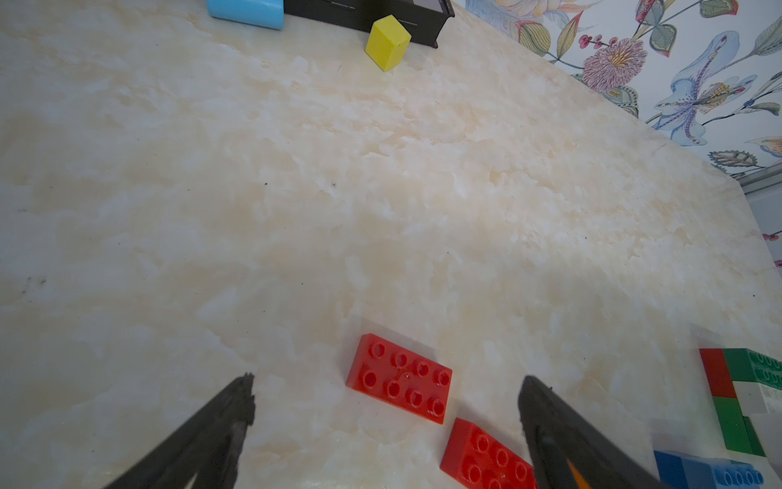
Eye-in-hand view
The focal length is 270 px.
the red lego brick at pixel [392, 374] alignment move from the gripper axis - right: 0.1 inches; down: 2.5 inches
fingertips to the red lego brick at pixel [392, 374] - 3.3 inches
